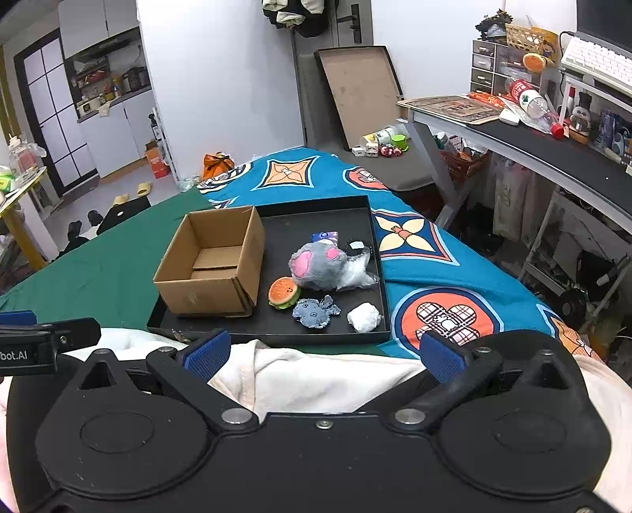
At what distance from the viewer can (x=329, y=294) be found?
0.473 meters

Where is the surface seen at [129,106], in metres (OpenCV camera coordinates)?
(-1.722, -1.356, 1.912)

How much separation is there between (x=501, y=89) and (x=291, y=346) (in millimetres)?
762

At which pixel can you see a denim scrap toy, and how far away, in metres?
(314, 312), 0.431 metres

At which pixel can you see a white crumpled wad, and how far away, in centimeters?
(364, 318), 40.9 centimeters

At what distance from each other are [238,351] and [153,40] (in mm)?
1651

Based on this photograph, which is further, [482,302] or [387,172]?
[387,172]

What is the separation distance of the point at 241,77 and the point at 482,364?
5.971 ft

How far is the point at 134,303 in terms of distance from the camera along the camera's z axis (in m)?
0.501

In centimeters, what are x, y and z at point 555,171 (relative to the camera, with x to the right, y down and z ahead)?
(34.2, -13.2, 32.2)

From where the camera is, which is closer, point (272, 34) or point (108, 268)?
point (108, 268)

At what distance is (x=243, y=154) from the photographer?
1.715 metres

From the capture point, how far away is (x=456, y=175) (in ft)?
2.400

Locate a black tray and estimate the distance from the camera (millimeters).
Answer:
(273, 332), 429 millimeters

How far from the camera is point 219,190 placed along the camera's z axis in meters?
0.802

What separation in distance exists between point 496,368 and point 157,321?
50.4 centimetres

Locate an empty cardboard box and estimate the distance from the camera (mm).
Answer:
(205, 292), 402 mm

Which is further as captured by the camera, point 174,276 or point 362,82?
point 362,82

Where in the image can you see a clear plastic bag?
(358, 272)

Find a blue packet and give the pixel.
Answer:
[325,236]

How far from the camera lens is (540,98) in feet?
1.399

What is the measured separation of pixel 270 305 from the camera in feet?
1.530

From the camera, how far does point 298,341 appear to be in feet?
1.314
